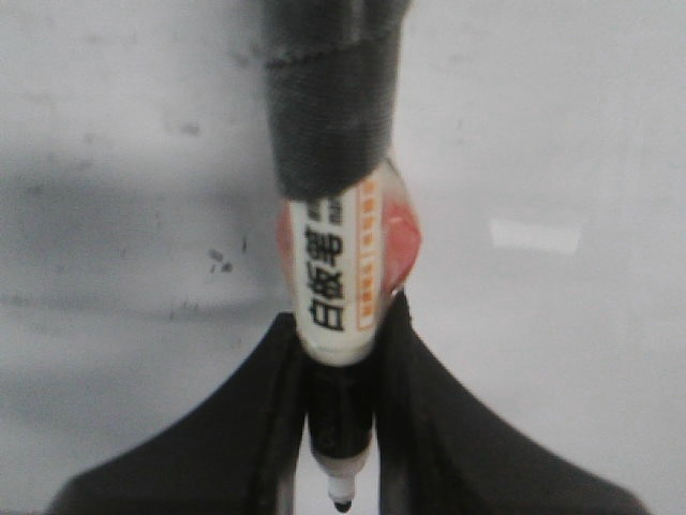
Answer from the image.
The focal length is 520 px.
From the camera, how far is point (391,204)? 9.7 centimetres
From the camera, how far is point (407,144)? 11.4 centimetres
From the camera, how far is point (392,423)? 9.4 centimetres
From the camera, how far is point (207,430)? 7.3 centimetres
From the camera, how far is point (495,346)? 15.6 centimetres
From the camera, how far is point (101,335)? 16.3 centimetres
